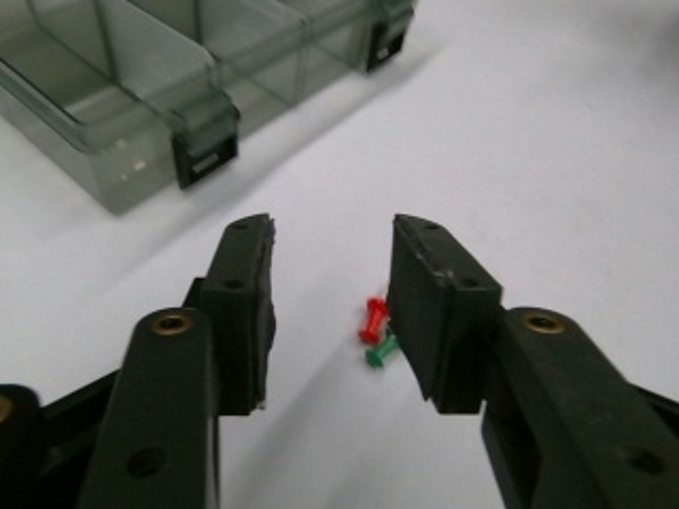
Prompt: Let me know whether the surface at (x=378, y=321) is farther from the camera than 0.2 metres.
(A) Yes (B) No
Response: B

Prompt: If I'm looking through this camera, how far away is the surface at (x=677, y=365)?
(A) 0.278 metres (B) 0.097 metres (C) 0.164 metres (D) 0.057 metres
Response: C

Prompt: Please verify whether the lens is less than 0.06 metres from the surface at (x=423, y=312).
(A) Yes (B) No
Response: B

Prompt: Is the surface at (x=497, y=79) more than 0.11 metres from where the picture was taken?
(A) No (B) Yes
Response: B

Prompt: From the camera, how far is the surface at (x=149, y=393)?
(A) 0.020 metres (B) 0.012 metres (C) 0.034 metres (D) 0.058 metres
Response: D

